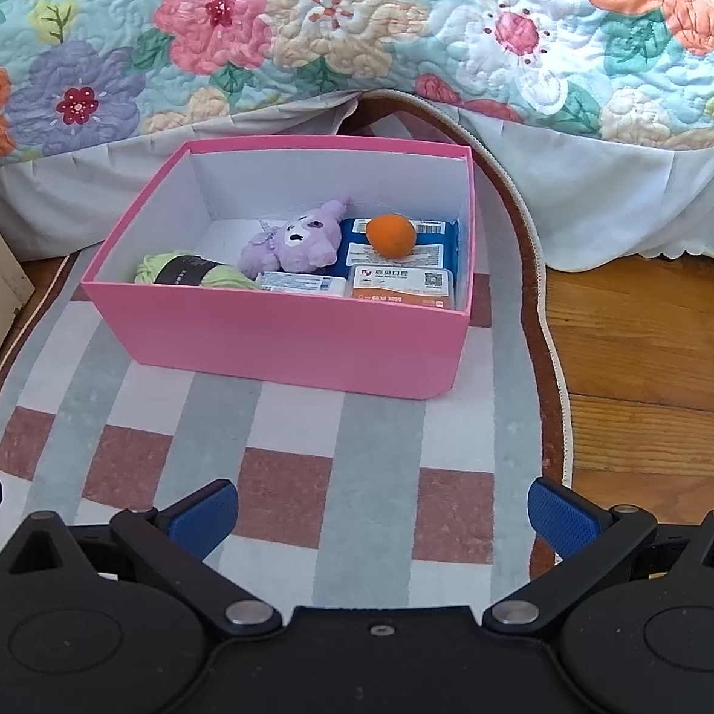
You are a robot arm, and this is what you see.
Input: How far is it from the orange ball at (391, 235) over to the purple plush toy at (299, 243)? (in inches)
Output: Approximately 3.2 in.
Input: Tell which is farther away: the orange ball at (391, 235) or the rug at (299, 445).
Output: the orange ball
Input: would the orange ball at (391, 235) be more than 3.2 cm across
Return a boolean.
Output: true
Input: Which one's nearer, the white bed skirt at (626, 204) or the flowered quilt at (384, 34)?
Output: Looks like the flowered quilt.
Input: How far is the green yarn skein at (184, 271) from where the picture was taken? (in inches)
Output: That's 12.7 in.
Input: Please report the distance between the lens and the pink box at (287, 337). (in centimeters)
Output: Roughly 29.8 cm from the viewpoint.
